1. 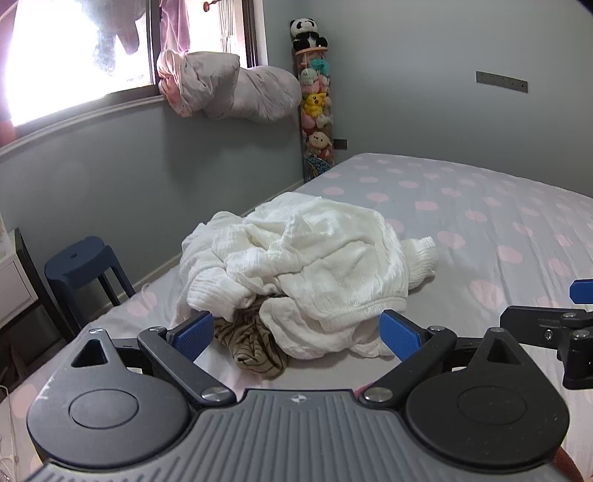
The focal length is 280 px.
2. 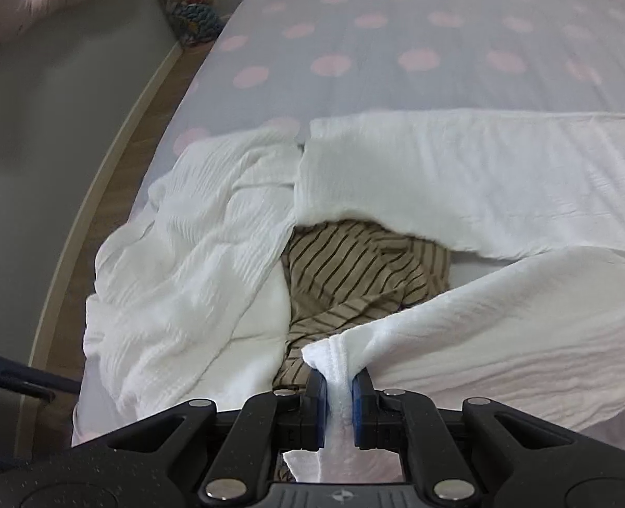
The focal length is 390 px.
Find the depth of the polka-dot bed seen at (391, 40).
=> Approximately 64.2 centimetres.
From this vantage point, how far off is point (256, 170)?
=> Approximately 41.6 centimetres.
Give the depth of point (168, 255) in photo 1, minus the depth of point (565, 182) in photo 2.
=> 95.6 centimetres.
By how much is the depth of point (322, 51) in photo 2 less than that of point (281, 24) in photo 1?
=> 92.7 centimetres.
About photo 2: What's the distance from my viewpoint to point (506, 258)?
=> Approximately 38.4 centimetres.
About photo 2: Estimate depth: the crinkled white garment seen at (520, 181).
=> Approximately 42.8 centimetres.
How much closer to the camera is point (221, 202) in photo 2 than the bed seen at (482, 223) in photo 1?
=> 23.0 centimetres.
